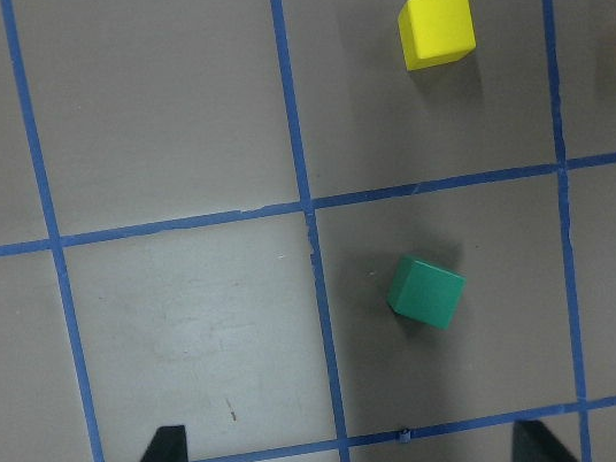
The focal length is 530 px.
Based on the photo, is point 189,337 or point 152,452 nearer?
point 152,452

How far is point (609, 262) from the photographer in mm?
512

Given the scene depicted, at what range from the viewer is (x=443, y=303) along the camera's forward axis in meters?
0.461

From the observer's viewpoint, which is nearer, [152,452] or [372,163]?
[152,452]

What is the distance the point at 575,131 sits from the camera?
1.640 feet

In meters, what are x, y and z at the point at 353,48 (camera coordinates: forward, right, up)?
(0.487, 0.041, 0.165)

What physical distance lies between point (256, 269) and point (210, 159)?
0.111m

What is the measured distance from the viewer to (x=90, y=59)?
48.1cm

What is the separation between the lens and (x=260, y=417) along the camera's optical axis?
516mm

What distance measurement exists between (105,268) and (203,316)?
0.337 feet

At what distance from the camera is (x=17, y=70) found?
480mm

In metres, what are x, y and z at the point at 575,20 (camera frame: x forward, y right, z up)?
(0.491, 0.243, 0.192)

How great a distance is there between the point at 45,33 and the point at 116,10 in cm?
6.7

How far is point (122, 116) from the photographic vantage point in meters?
0.486

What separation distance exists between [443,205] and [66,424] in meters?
0.419

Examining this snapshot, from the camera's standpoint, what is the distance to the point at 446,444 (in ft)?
1.720

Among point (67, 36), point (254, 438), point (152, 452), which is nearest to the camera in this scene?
point (152, 452)

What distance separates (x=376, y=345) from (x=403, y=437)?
0.320 ft

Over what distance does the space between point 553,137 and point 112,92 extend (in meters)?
0.408

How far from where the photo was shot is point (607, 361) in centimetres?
52.2

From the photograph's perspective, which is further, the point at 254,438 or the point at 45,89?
the point at 254,438

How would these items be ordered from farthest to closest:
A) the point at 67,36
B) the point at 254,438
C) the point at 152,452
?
the point at 254,438, the point at 67,36, the point at 152,452

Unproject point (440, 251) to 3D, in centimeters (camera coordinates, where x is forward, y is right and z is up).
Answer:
(50.6, 12.6, -1.9)
